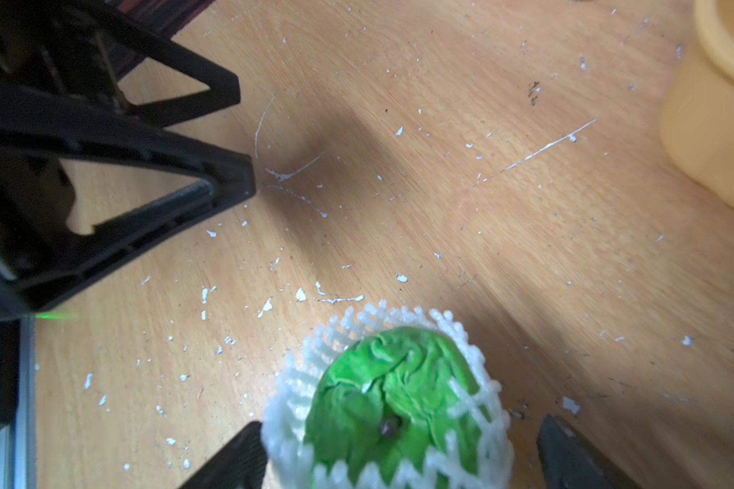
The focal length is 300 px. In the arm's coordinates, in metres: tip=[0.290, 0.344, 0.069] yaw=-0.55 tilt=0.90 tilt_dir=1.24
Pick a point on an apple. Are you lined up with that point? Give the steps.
Apple: pixel (381, 393)
Where the gripper would land if lowered straight down: (400, 434)
Gap right in the picture ≈ -0.004 m
Gap up in the picture ≈ 0.012 m
Picture right, in the arm's axes = (cos(yaw), sin(yaw)) = (cos(-0.55), sin(-0.55)) = (0.853, -0.523)
Picture up, in the arm's axes = (-sin(yaw), cos(yaw)) = (0.523, 0.853)
Move = gap right * picture right + gap up * picture up = -0.004 * (0.853, -0.523) + 0.012 * (0.523, 0.853) = (0.003, 0.012) m
Target = tip + move = (0.290, 0.344) + (0.003, 0.012) = (0.293, 0.356) m
Distance to move = sqrt(0.003^2 + 0.012^2) = 0.012 m
Lined up (within 0.02 m)? 0.012 < 0.02, so yes
